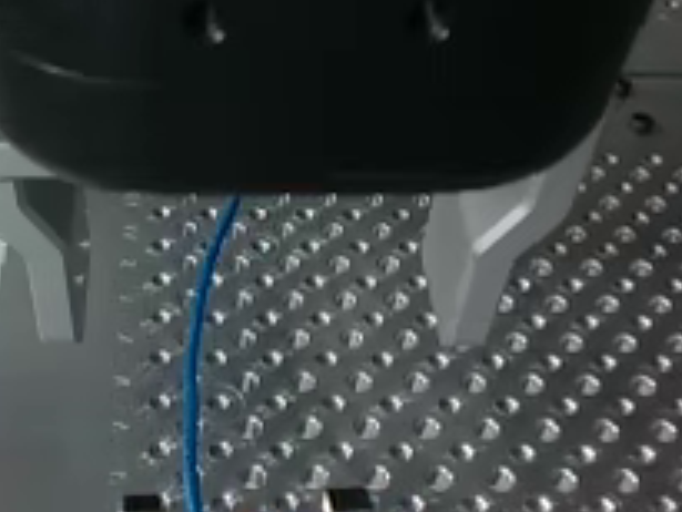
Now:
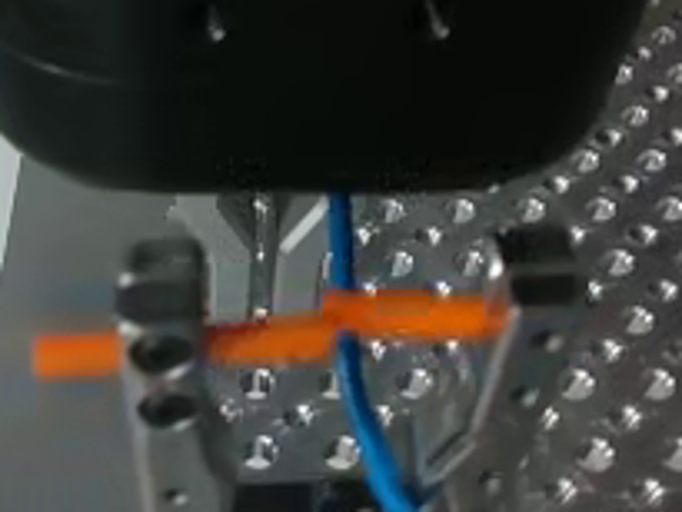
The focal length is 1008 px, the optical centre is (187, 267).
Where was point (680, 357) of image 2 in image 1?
[536, 510]
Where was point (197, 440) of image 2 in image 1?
out of view
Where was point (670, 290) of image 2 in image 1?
[529, 453]
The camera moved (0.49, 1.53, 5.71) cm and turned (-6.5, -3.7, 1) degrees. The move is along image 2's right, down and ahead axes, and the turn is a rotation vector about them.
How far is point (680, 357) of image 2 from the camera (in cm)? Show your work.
Same point in image 1: (536, 510)
Lens distortion: small
Without the rotation = (536, 510) rotated by (6.5, 3.7, -1) degrees = (606, 390)
Shift in x = 606 − 680 = -74 px
Pixels from centre = 606 − 187 = 419 px
Depth = (focal length × move right − pixels from centre × move ahead) ÷ shift = (1008 × 0.49 − 419 × 5.71) ÷ (-74) = (493.92 − 2392.49) ÷ (-74) = -1898.57 ÷ (-74) = 25.7 cm
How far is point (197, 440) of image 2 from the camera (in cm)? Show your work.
Same point in image 1: out of view, so can't triangulate
Estimated depth ≈ 7.8 cm
